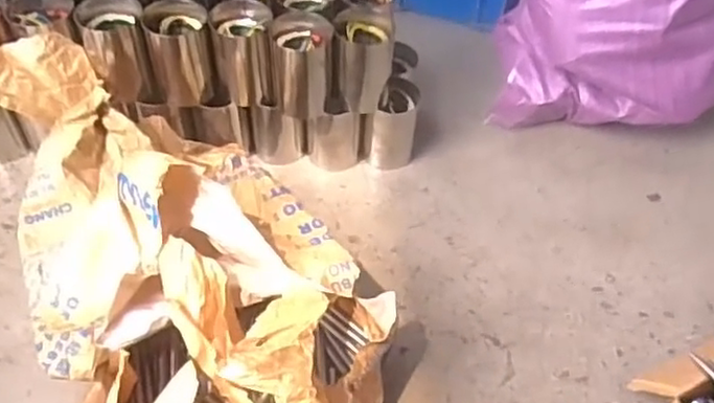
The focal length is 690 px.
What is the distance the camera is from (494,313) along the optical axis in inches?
39.65

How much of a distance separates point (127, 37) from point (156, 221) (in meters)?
0.337

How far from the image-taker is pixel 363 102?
1087 mm

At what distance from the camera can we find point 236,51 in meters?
1.018

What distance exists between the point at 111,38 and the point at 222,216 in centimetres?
37.3

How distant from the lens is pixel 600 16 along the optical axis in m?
1.044

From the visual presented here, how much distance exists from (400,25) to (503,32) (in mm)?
234

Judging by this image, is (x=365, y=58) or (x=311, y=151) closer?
(x=365, y=58)

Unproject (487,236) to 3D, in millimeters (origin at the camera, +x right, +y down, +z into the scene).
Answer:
(207, 55, 1086)

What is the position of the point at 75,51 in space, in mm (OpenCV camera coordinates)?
(-400, -213, 1012)

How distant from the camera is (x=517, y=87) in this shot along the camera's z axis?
118.7 centimetres

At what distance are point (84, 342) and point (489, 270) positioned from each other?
0.576 metres

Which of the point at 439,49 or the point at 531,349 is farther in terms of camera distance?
the point at 439,49

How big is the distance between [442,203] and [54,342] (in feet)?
1.982

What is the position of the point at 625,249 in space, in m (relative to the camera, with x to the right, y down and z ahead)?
(0.425, 0.076, 1.077)

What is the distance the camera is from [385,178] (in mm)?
1159

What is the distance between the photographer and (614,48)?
42.01 inches

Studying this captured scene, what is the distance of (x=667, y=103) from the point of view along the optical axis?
1.112 m

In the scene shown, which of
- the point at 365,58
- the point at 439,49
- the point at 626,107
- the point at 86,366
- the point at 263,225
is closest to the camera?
the point at 86,366

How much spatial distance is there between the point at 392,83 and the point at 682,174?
525mm

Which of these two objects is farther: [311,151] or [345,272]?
[311,151]

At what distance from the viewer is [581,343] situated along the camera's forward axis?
0.971m

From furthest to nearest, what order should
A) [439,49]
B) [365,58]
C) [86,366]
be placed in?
[439,49], [365,58], [86,366]
